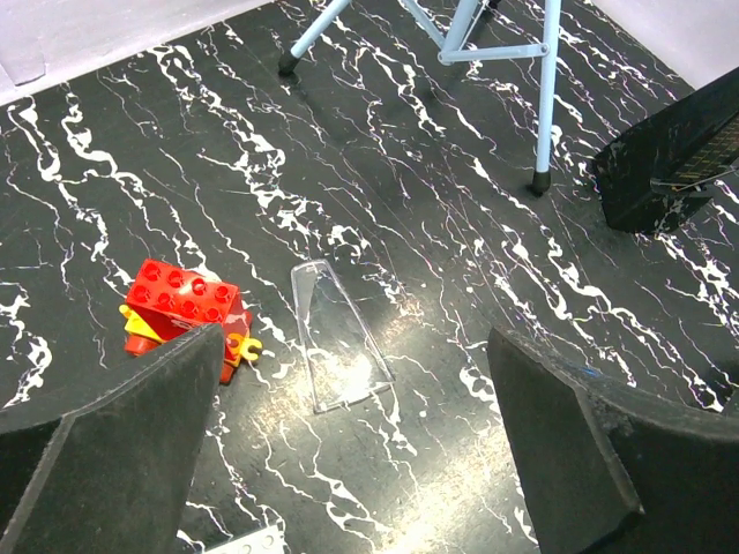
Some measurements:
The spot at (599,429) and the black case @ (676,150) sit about 49.1 cm from each other.
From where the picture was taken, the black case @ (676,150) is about 45.4 cm away.
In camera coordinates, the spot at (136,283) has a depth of 28.8 cm.
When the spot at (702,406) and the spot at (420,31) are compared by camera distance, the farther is the spot at (420,31).
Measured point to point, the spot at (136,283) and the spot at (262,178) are 22.3 cm apart.
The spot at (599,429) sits 8.2 cm from the camera.
